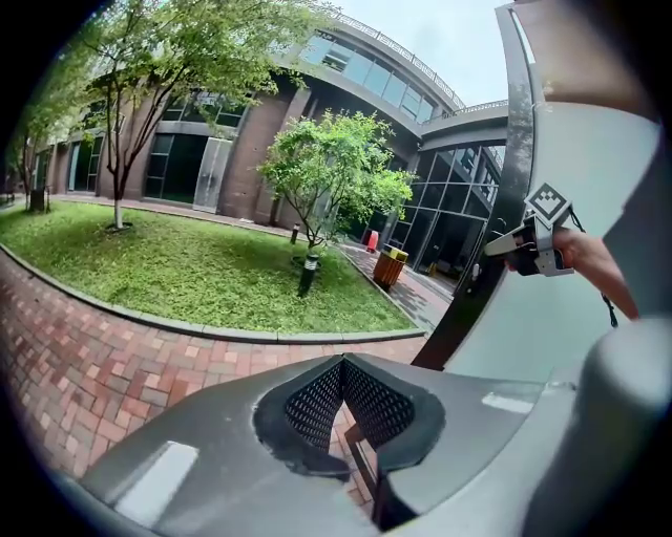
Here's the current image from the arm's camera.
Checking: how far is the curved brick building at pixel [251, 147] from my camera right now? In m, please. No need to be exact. Depth: 4.12 m.
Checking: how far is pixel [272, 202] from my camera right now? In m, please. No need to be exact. Depth: 4.96 m.
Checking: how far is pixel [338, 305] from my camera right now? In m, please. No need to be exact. Depth: 1.96 m.
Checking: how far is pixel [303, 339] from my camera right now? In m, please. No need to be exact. Depth: 1.25 m.
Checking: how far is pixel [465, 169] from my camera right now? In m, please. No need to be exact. Depth: 3.81 m.
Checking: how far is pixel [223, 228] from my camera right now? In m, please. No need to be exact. Depth: 3.36 m.
